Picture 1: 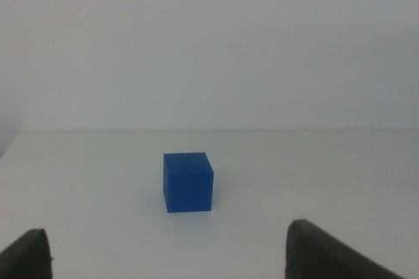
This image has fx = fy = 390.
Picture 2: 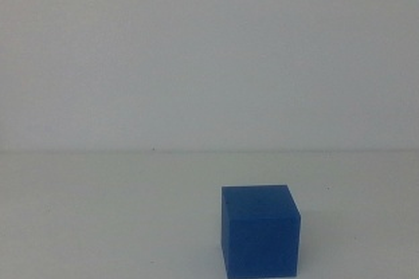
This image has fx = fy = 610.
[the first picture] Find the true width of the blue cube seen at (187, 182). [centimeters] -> 5.4
